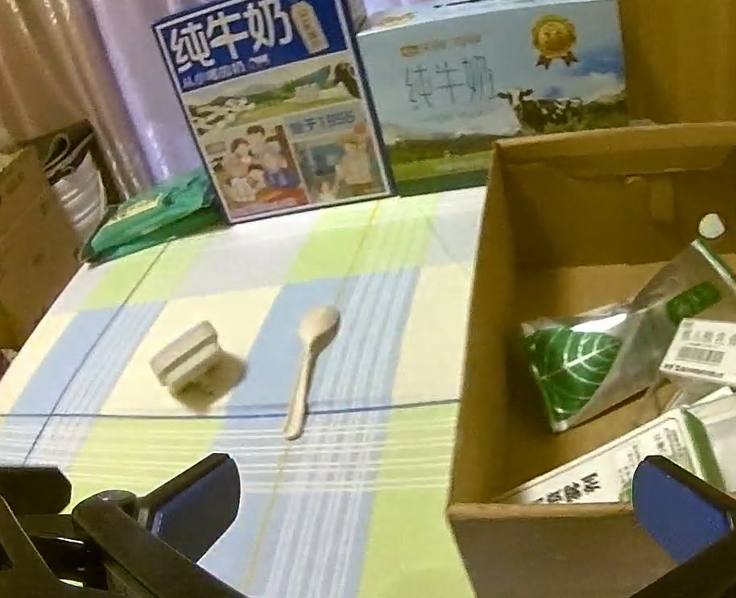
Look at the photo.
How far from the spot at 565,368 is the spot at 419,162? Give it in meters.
0.352 m

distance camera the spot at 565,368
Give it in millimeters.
382 mm

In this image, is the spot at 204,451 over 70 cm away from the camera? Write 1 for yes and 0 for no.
0

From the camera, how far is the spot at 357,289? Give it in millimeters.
575 mm

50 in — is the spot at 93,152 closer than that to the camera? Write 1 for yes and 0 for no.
0

